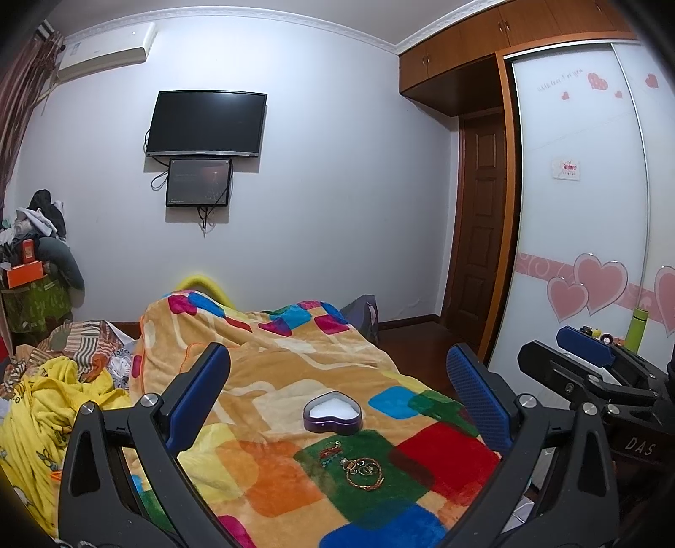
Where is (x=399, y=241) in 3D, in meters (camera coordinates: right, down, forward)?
(0.503, -0.247, 2.074)

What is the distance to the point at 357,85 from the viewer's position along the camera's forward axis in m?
1.616

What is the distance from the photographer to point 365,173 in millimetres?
1810

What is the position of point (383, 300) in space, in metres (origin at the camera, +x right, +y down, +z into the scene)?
(0.376, 0.236, 2.132)

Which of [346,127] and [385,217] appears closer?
[346,127]

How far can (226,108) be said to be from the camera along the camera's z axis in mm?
1247

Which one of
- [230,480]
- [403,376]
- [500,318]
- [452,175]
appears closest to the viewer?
[230,480]

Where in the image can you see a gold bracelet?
[365, 474]

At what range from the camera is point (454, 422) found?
1.273ft

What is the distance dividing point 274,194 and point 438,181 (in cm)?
146.0

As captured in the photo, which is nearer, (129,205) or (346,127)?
(129,205)

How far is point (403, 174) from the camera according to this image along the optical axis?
1.951m

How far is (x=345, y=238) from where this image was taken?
1858mm

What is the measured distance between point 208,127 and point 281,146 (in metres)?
0.497

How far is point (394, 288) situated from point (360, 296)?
1.095 feet

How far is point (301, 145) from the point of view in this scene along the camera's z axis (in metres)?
1.572

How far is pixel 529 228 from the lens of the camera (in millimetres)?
1001

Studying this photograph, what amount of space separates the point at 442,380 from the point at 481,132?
6.640ft

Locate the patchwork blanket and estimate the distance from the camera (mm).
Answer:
(270,388), 486 mm
